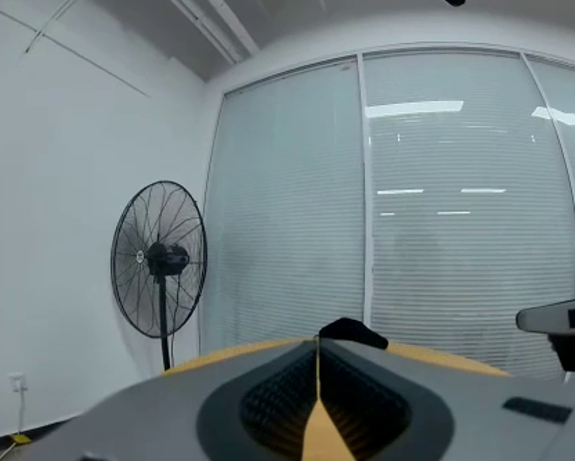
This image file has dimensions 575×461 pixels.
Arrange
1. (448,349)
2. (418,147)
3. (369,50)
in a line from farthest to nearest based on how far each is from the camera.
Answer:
(369,50) → (418,147) → (448,349)

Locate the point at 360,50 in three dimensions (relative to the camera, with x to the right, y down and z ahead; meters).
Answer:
(0.412, -1.130, 1.027)

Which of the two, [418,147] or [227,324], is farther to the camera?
[227,324]

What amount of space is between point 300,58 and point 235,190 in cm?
100.5

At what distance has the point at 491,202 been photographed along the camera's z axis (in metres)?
0.656

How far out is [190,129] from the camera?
1482 mm

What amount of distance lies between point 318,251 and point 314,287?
17.5 centimetres

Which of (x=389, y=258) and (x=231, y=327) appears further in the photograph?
(x=231, y=327)

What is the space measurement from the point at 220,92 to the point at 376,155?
52.92 inches

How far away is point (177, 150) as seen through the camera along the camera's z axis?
4.567 feet

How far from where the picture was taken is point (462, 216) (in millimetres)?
714

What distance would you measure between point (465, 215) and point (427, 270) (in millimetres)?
298

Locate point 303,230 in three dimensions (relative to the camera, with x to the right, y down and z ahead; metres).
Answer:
(0.078, 0.000, 1.036)

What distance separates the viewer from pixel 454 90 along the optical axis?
2.541 ft

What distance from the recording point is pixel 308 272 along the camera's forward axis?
3.253ft

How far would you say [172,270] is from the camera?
3.217 feet

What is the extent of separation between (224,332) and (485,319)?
135.9 cm

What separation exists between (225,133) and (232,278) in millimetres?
984

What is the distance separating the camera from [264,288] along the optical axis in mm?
1085

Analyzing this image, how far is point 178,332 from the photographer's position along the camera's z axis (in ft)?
3.864

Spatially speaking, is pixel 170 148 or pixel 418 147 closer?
pixel 418 147

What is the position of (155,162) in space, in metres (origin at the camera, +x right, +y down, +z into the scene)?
(-0.861, -0.441, 1.243)

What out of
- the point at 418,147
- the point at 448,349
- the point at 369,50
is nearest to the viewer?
the point at 448,349
